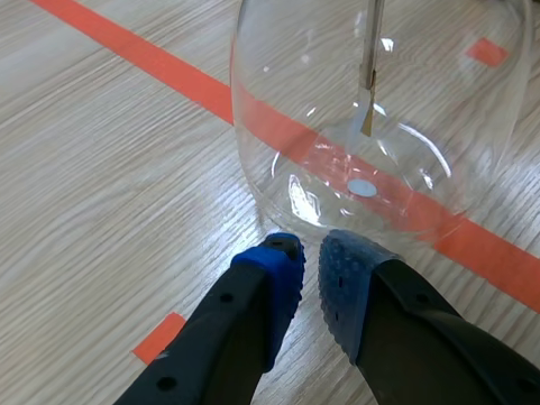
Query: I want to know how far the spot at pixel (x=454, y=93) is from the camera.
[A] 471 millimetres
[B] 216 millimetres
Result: [B] 216 millimetres
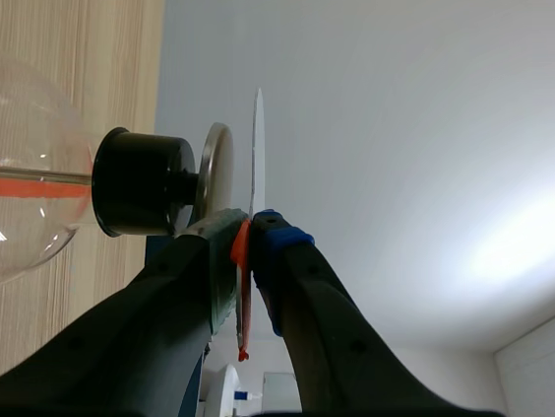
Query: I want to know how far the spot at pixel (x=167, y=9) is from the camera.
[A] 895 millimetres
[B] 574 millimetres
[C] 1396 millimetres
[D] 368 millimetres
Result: [A] 895 millimetres
